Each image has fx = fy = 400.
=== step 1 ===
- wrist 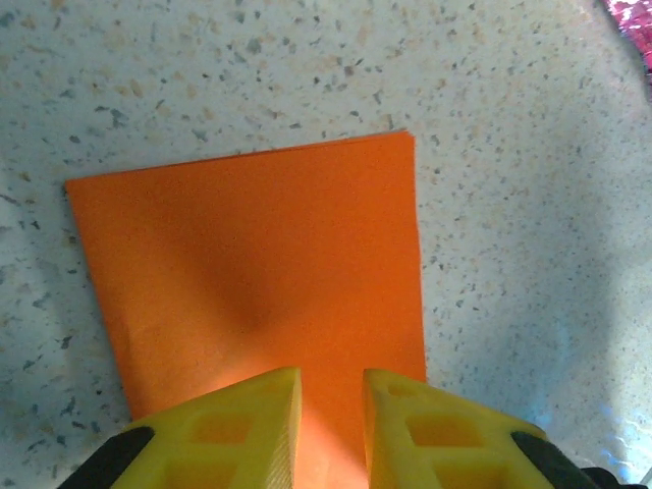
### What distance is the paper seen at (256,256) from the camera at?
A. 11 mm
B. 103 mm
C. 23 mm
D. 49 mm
B. 103 mm

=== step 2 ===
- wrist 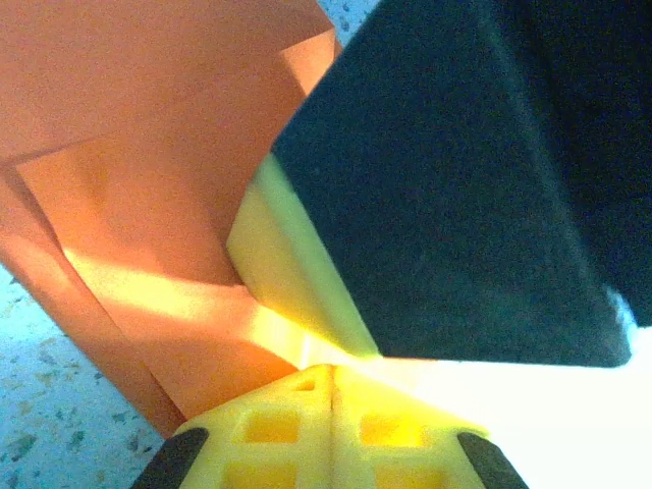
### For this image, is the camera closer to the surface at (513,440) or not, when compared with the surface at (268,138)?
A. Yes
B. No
B. No

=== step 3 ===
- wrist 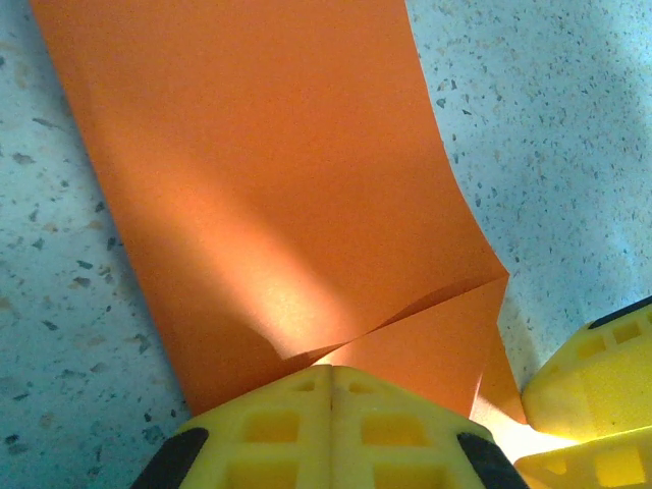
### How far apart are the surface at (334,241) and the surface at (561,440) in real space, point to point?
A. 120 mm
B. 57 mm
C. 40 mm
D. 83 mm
A. 120 mm

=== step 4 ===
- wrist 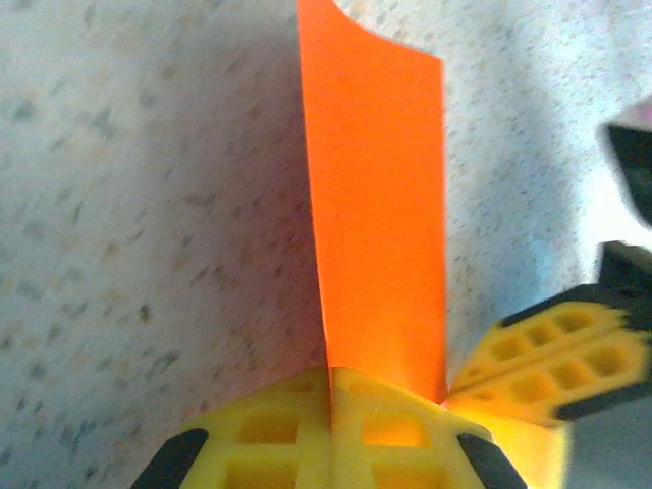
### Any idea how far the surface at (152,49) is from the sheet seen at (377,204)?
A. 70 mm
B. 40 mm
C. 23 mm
A. 70 mm

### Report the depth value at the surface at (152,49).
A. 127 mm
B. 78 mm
B. 78 mm

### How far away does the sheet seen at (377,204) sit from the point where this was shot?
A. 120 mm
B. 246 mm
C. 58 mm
A. 120 mm

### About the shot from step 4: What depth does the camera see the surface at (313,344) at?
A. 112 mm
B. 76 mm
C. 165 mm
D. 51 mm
A. 112 mm

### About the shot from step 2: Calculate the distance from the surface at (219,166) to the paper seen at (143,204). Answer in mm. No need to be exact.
19 mm

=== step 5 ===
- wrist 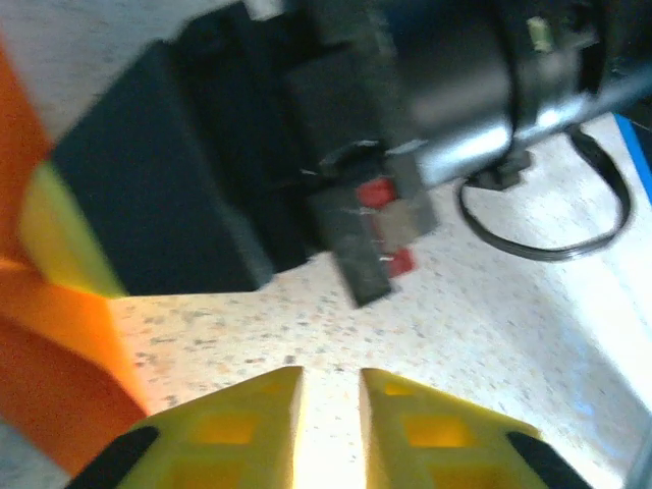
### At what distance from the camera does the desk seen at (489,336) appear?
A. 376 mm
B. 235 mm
B. 235 mm

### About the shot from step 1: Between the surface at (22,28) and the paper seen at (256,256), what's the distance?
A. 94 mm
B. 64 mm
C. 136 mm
B. 64 mm

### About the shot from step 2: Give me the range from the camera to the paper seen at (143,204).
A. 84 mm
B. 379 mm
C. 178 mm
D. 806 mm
A. 84 mm

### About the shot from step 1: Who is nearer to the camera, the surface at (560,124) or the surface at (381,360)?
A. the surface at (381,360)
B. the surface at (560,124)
A. the surface at (381,360)

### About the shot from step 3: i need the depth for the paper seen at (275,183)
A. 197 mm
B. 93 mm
B. 93 mm

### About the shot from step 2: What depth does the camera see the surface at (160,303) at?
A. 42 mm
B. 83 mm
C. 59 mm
B. 83 mm

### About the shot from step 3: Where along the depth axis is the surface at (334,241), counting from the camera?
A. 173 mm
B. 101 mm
B. 101 mm

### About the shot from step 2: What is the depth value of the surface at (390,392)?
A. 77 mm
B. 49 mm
A. 77 mm

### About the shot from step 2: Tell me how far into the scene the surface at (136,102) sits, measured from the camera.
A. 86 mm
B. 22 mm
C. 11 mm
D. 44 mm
A. 86 mm

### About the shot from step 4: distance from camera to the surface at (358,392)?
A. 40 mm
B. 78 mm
B. 78 mm

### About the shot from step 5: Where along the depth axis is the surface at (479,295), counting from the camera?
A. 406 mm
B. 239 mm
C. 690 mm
B. 239 mm

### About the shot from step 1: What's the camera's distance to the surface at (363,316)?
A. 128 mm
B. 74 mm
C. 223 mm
A. 128 mm

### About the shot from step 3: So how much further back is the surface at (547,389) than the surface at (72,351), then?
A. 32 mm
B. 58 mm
B. 58 mm

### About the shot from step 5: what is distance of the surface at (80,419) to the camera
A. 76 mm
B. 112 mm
B. 112 mm

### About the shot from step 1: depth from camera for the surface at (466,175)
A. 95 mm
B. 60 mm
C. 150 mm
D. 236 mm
C. 150 mm

